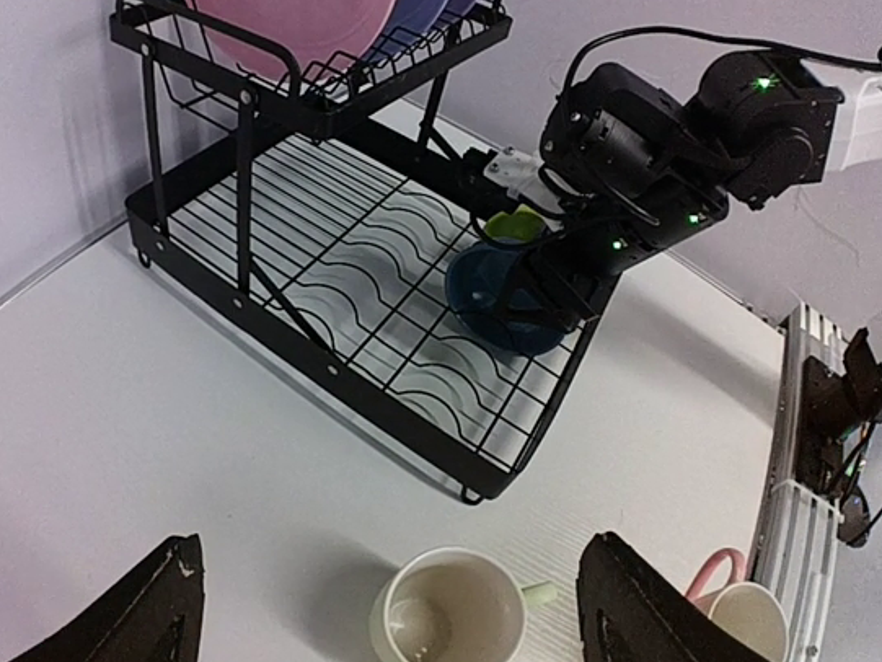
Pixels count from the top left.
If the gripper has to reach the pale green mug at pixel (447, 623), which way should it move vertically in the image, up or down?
Down.
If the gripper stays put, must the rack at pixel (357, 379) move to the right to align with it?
Yes.
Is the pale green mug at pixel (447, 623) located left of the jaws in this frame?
No.
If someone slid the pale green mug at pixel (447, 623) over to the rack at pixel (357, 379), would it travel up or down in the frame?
Up.
